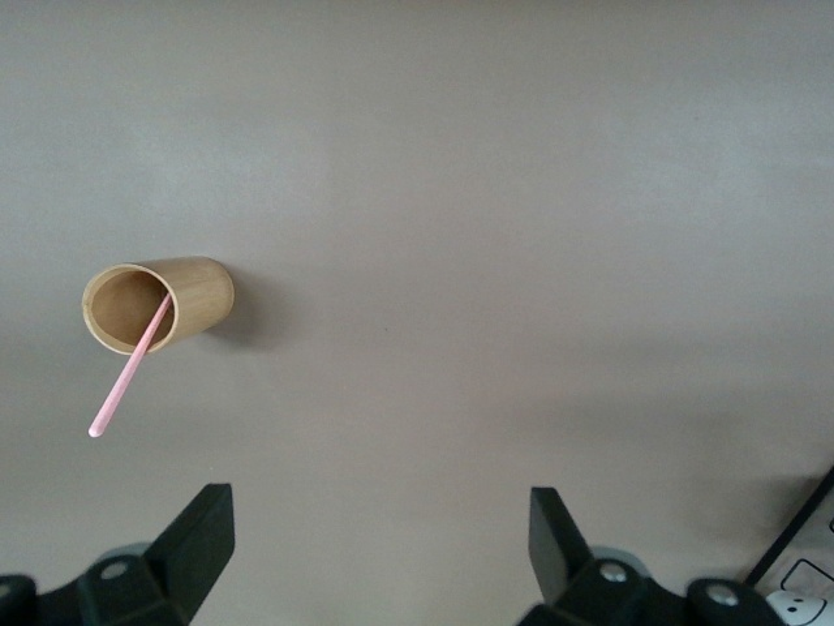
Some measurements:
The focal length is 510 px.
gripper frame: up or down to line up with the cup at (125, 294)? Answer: Shift up.
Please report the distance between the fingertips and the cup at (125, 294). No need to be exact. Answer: Around 41 cm, I'd say.
